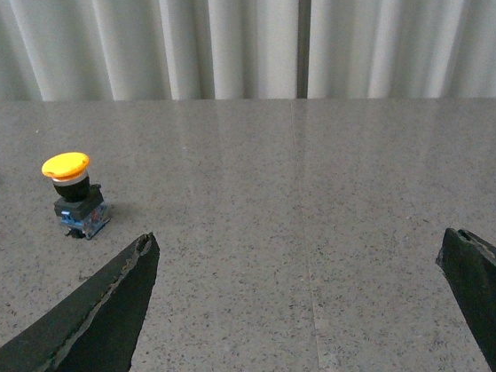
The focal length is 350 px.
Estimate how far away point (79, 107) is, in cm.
64.3
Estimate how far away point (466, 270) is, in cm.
8.9
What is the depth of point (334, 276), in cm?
29.8
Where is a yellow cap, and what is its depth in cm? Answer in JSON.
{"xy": [63, 167], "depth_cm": 30.9}
